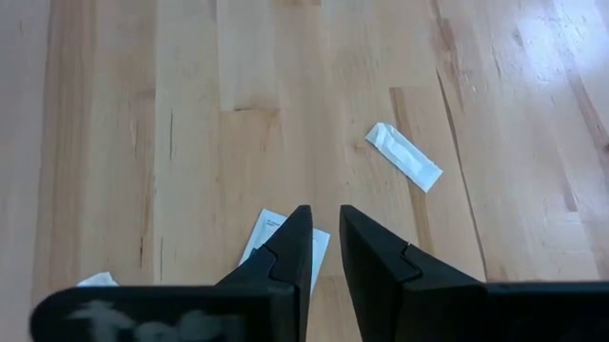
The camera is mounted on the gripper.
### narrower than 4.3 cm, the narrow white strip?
yes

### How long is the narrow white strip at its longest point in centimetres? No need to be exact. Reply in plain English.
Roughly 6 cm.

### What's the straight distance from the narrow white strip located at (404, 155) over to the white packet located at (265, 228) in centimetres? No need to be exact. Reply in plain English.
About 11 cm, straight-line.

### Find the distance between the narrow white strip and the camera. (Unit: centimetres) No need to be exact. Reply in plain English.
Depth: 23 cm.

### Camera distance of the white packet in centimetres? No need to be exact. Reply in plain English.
The depth is 21 cm.

